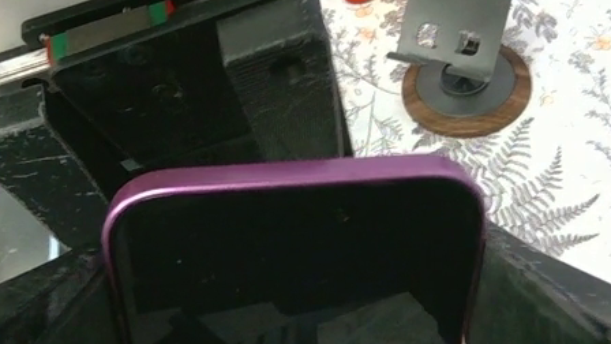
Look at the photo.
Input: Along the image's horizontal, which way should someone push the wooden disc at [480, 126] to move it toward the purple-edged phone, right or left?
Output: Left
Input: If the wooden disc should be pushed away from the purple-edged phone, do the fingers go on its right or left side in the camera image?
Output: Left
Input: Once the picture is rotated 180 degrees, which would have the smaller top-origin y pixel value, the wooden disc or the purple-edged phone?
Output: The purple-edged phone
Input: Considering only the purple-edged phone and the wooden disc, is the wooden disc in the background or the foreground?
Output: The background
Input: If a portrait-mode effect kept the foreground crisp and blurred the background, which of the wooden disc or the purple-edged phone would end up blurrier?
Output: The wooden disc
